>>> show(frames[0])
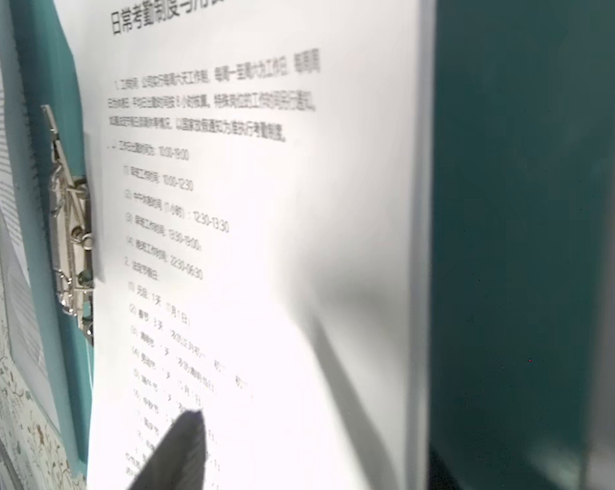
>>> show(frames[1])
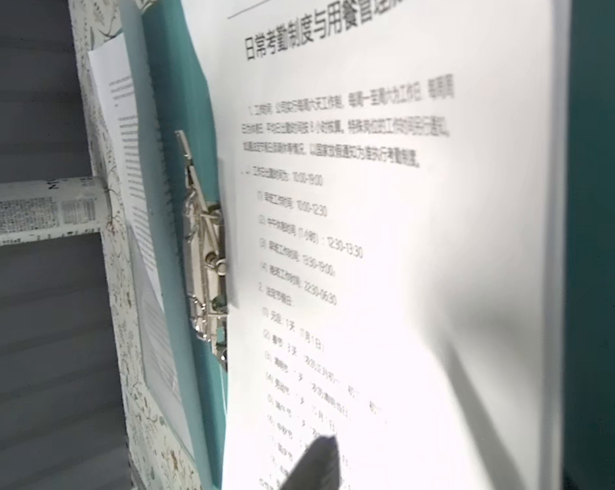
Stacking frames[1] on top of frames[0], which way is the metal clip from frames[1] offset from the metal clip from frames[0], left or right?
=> right
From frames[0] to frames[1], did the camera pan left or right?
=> left
